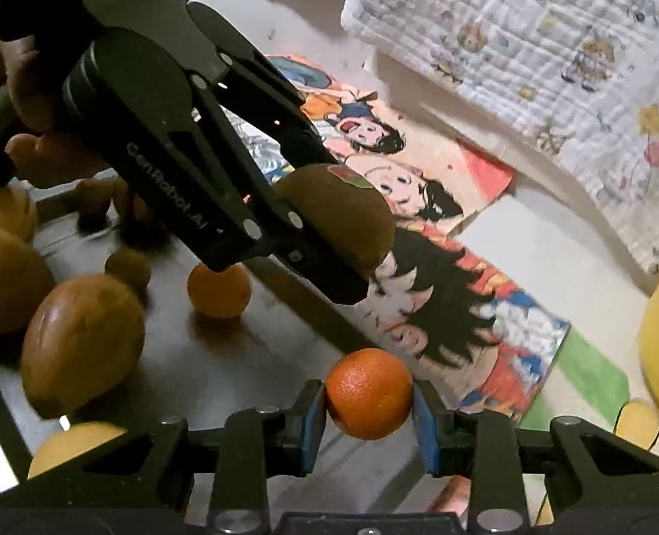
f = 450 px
far object the spot at (399, 100) vs the spot at (156, 333) ... The spot at (399, 100)
far object the spot at (458, 442) vs the spot at (194, 57) ... The spot at (194, 57)
far object the spot at (21, 253) vs the spot at (375, 119) ... The spot at (375, 119)
the spot at (441, 198) distance to camera ... 0.414 m
